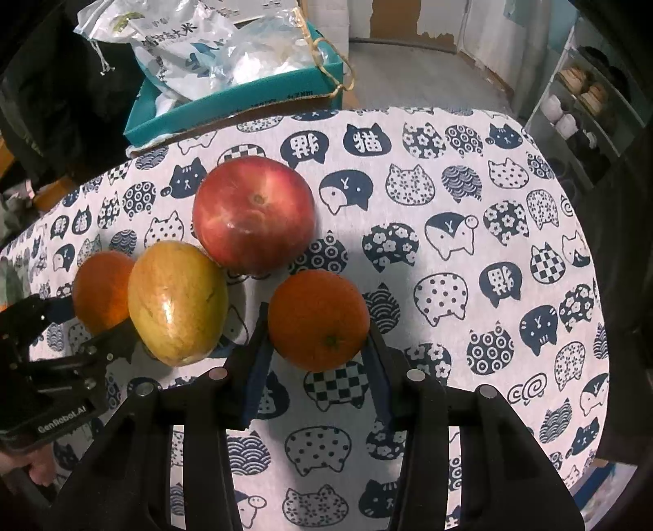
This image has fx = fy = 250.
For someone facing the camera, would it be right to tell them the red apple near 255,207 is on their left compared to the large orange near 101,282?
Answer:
yes
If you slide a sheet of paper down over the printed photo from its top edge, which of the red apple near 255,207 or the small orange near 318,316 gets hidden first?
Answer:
the red apple
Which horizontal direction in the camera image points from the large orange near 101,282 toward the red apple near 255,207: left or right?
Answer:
right
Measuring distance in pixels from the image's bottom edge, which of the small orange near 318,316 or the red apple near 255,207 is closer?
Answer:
the small orange
